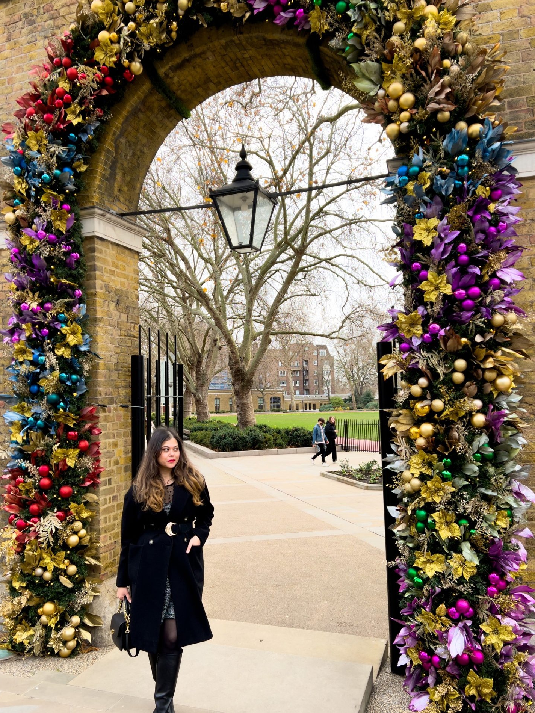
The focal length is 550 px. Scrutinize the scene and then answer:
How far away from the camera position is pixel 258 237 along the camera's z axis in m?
4.57

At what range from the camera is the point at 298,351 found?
1570 inches

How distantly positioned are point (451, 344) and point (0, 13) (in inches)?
215

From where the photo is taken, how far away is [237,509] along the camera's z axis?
10533 millimetres

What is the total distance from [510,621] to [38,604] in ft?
11.6

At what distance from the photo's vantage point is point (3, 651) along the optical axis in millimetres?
4511

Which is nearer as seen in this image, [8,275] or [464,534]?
[464,534]

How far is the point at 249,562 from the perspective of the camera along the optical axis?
721 centimetres

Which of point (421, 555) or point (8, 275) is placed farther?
point (8, 275)

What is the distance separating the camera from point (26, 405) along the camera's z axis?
15.2 ft

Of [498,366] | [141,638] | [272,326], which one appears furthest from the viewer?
[272,326]

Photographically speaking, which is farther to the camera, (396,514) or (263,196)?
(263,196)

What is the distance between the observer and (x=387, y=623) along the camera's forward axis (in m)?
5.20

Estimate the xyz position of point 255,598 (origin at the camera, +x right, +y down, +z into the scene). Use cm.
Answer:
(-13, 259, 588)

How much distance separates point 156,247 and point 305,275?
5589 millimetres

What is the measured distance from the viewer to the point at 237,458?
20.1 metres

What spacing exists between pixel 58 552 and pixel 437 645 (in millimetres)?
2972

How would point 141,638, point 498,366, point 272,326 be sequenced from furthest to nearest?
point 272,326 → point 498,366 → point 141,638

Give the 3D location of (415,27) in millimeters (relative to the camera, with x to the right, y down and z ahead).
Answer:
(956, -2127, 3619)

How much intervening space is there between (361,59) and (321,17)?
17.5 inches

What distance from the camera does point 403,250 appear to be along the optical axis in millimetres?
3726

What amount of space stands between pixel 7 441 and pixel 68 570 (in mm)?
1429

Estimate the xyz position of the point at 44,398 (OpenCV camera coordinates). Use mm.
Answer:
(-1880, 353, 4598)
